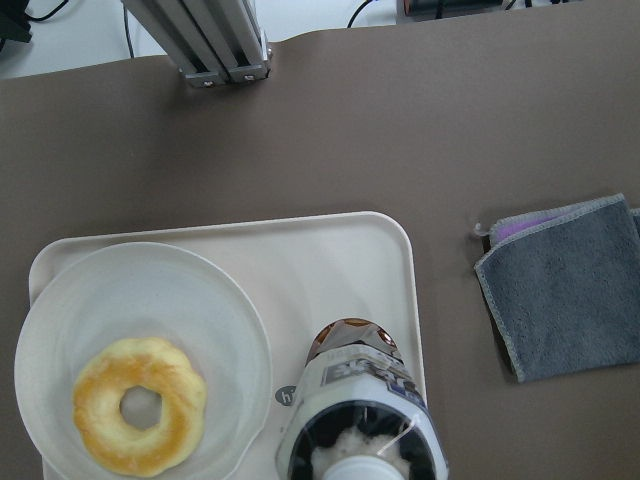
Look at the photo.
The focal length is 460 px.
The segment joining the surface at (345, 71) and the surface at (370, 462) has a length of 30.6 centimeters.
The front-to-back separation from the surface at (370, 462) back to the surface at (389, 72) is 22.1 centimeters.
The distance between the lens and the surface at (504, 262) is 35.7 centimeters.
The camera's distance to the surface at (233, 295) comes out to 36.2 centimeters.
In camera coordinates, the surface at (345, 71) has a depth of 37.6 centimeters.
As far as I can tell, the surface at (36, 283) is 37.6 centimeters from the camera.
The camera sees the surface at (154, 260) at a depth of 36.6 centimeters.
